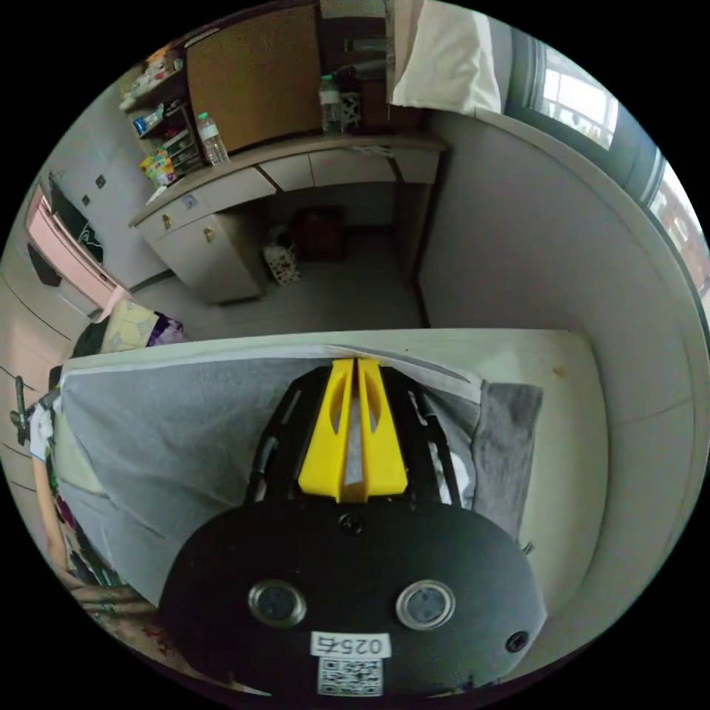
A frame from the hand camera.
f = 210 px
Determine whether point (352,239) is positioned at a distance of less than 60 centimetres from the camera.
No

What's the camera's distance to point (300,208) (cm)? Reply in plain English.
From the lens, point (300,208) is about 109.4 centimetres away.

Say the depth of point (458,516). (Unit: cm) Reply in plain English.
Point (458,516) has a depth from the camera of 4.3 centimetres.

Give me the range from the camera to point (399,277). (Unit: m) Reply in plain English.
The range from the camera to point (399,277) is 1.180 metres.

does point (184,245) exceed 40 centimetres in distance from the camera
Yes

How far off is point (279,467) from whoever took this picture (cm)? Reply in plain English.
From the viewpoint of this photo, point (279,467) is 6.2 centimetres away.

